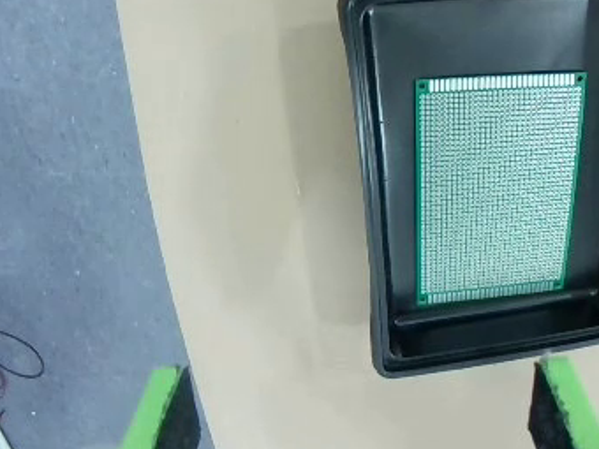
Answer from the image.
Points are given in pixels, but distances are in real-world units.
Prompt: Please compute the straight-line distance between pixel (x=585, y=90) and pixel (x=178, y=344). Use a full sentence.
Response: A straight line from pixel (x=585, y=90) to pixel (x=178, y=344) would be 129.5 centimeters long.

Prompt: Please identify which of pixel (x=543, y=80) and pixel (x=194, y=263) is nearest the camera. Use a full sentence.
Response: From the camera's viewpoint, the closer of pixel (x=543, y=80) and pixel (x=194, y=263) is pixel (x=543, y=80).

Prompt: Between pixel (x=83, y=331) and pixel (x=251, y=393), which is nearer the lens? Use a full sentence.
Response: When pixel (x=251, y=393) and pixel (x=83, y=331) are compared by distance to the camera, the closer is pixel (x=251, y=393).

